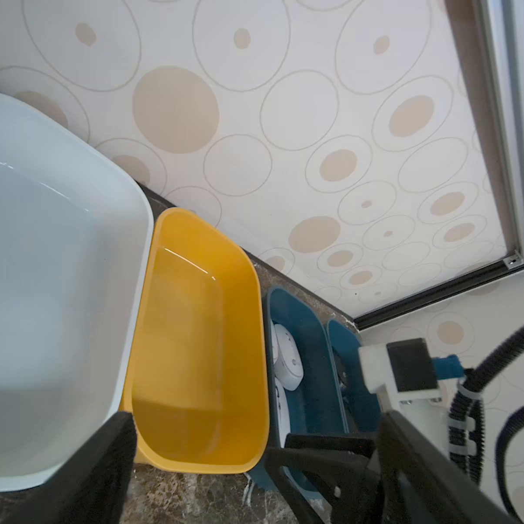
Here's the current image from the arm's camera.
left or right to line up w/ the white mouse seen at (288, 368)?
right
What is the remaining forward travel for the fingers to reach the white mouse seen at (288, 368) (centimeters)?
25.9 cm
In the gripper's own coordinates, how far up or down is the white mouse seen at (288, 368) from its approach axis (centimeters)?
down 24.0 cm
